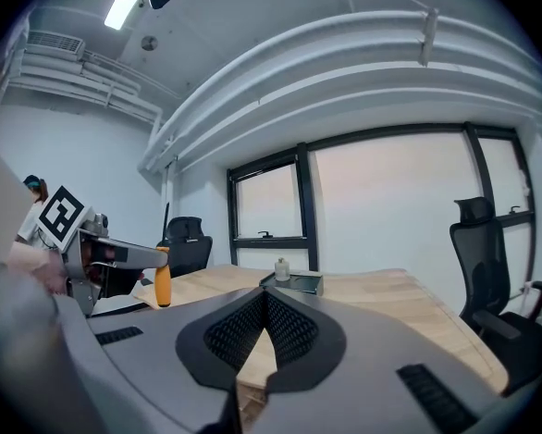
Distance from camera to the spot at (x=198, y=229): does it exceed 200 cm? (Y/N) N
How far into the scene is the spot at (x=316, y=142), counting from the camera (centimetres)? around 110.3 cm
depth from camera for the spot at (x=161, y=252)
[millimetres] around 175 mm
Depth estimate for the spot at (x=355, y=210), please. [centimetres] around 100.2 cm
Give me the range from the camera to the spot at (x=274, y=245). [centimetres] around 127.6 cm
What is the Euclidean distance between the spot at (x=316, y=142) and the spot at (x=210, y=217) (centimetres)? around 119.8 cm
